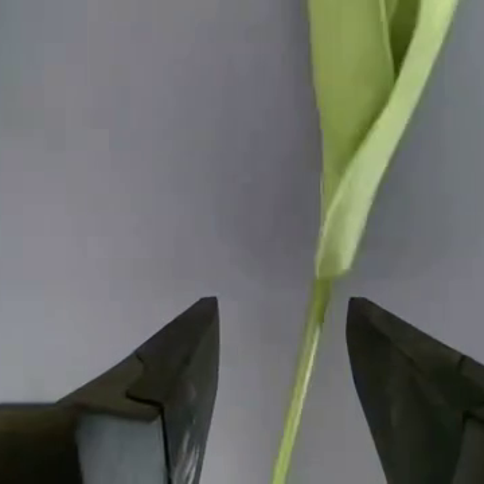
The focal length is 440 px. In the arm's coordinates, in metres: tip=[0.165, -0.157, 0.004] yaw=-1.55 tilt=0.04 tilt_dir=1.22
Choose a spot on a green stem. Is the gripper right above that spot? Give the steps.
Green stem: at (308, 352)
Where the gripper would land: (283, 293)
Offset right in the image ≈ 0.008 m
Offset up in the image ≈ -0.019 m
Image right, in the arm's axes = (cos(yaw), sin(yaw)) = (cos(-1.55), sin(-1.55)) = (0.021, -1.000)
Image up, in the arm's axes = (-sin(yaw), cos(yaw)) = (1.000, 0.021)
Move = offset right × image right + offset up × image up = 0.008 × (0.021, -1.000) + (-0.019) × (1.000, 0.021) = (-0.019, -0.008) m
Target = tip + move = (0.165, -0.157) + (-0.019, -0.008) = (0.146, -0.165) m
Length of the move = √((-0.019)² + (-0.008)²) = 0.021 m
Lined up (within 0.02 m)? 0.021 ≥ 0.02, so no
